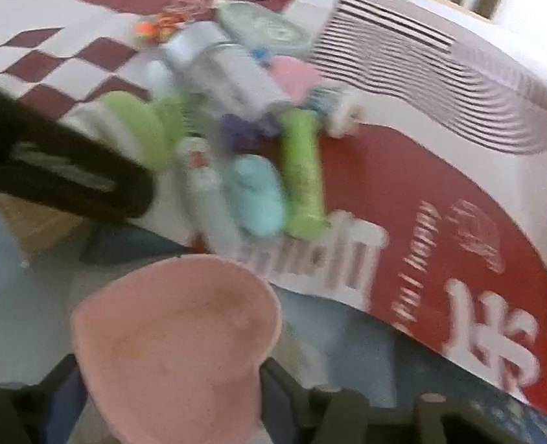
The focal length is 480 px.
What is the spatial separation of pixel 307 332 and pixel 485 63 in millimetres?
307

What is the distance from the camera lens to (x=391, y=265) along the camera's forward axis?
0.214 metres

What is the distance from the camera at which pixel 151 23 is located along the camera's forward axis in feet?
0.959

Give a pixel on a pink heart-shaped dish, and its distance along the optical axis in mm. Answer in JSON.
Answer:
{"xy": [183, 362], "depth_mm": 129}

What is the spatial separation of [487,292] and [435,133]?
114mm

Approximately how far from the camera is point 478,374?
19.4cm

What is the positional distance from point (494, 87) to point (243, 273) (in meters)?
0.310

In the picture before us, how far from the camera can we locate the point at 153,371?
125 mm

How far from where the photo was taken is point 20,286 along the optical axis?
17.9 centimetres

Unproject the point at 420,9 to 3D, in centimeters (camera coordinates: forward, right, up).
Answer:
(44.0, 15.6, 21.2)

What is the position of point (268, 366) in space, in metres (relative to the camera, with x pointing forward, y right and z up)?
(0.122, -0.001, -0.037)

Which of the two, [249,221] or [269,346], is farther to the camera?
[249,221]

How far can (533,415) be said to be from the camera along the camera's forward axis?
0.192 m

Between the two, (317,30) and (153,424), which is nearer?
(153,424)

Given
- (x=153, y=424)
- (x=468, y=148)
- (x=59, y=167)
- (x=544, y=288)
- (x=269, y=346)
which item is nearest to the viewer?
(x=59, y=167)

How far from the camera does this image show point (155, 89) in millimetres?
257

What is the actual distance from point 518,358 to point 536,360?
1.4 cm

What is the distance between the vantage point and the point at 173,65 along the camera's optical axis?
241mm
